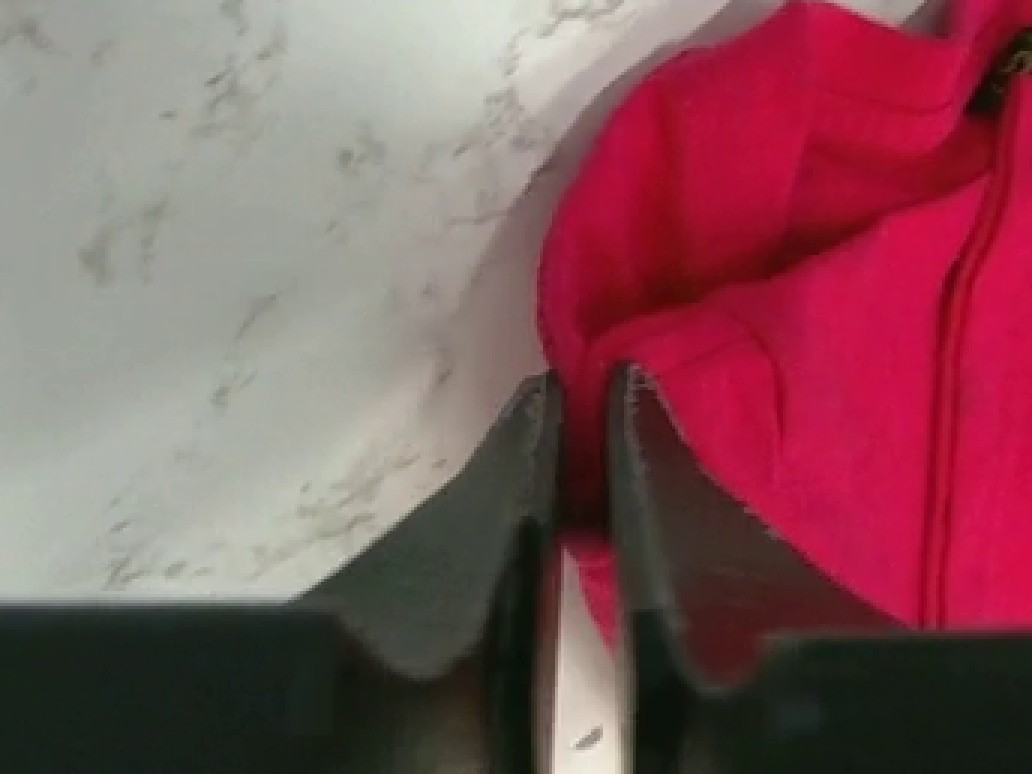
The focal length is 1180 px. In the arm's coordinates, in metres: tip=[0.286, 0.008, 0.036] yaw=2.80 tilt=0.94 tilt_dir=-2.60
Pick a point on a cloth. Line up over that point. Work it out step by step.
Cloth: pixel (1030, 361)
Spot straight below the gripper: (462, 361)
Error right in the image ≈ 0.131 m
Error up in the image ≈ -0.022 m
Image right, in the arm's axes = (cos(yaw), sin(yaw)) = (cos(2.80), sin(2.80)) = (-0.942, 0.335)
Image up, in the arm's axes = (-sin(yaw), cos(yaw)) = (-0.335, -0.942)
Move = error right × image right + error up × image up = 0.131 × (-0.942, 0.335) + (-0.022) × (-0.335, -0.942) = (-0.116, 0.065) m
New position = tip + move = (0.286, 0.008) + (-0.116, 0.065) = (0.170, 0.073) m
Distance to move = √((-0.116)² + 0.065²) = 0.133 m
Lined up before the move (within 0.02 m)? 0.133 ≥ 0.02, so no
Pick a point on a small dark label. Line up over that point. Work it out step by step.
Small dark label: pixel (1030, 52)
Spot straight below the gripper: (462, 361)
Error right in the image ≈ 0.125 m
Error up in the image ≈ 0.041 m
Image right, in the arm's axes = (cos(yaw), sin(yaw)) = (cos(2.80), sin(2.80)) = (-0.942, 0.335)
Image up, in the arm's axes = (-sin(yaw), cos(yaw)) = (-0.335, -0.942)
Move = error right × image right + error up × image up = 0.125 × (-0.942, 0.335) + 0.041 × (-0.335, -0.942) = (-0.131, 0.003) m
New position = tip + move = (0.286, 0.008) + (-0.131, 0.003) = (0.155, 0.011) m
Distance to move = √((-0.131)² + 0.003²) = 0.131 m
Lined up before the move (within 0.02 m)? 0.131 ≥ 0.02, so no
